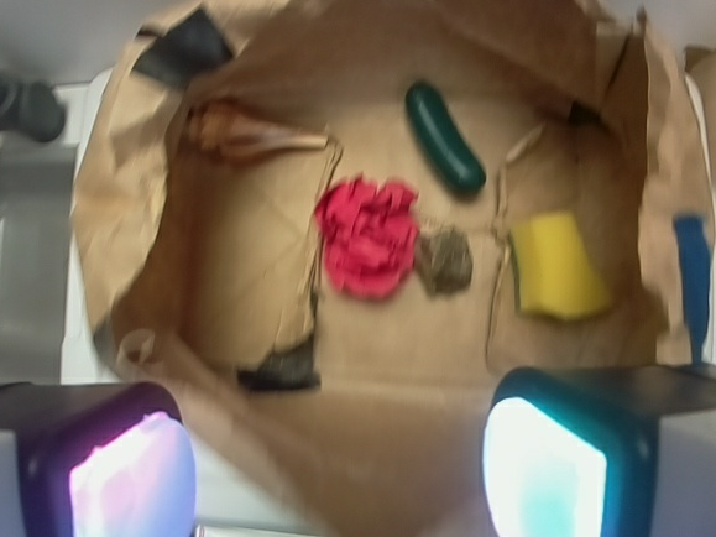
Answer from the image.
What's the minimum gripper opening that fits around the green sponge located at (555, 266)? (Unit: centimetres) about 3.7 cm
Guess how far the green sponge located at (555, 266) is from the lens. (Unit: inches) about 8.1 in
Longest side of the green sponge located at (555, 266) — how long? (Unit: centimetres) about 5.5 cm
